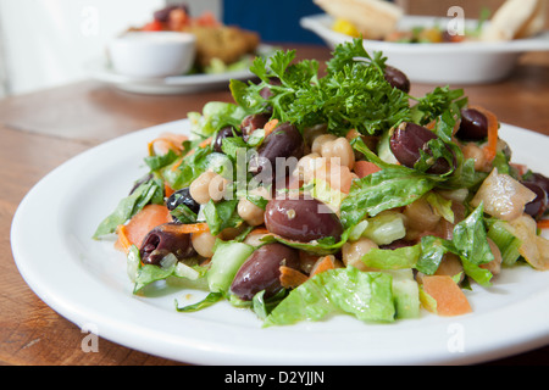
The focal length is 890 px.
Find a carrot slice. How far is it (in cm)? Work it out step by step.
Pixel: (491, 133)
Edge pixels: (487, 110), (493, 159)
Size in the image = sqrt((493 - 487)^2 + (159 - 110)^2) = 49 px
True size: about 1.8 cm
Distance from the camera = focal length * true size / size in the image = 890 * 1.8 / 49 = 32.7 cm
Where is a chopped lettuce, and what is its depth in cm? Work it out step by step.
Pixel: (338, 297)
Edge pixels: (267, 316), (391, 290)
Size in the image = sqrt((391 - 267)^2 + (316 - 290)^2) = 127 px
True size: about 3.9 cm
Distance from the camera = focal length * true size / size in the image = 890 * 3.9 / 127 = 27.3 cm
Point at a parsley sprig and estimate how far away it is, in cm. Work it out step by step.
Pixel: (338, 93)
Edge pixels: (231, 83), (462, 102)
Size in the image = sqrt((462 - 231)^2 + (102 - 83)^2) = 232 px
True size: about 8.5 cm
Distance from the camera = focal length * true size / size in the image = 890 * 8.5 / 232 = 32.6 cm
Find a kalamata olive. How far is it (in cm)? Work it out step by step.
Pixel: (301, 219)
Edge pixels: (265, 213), (342, 227)
Size in the image = sqrt((342 - 265)^2 + (227 - 213)^2) = 78 px
True size: about 2.6 cm
Distance from the camera = focal length * true size / size in the image = 890 * 2.6 / 78 = 29.7 cm
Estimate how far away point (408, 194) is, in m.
0.303
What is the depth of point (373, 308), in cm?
26.9
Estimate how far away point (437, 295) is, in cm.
27.6
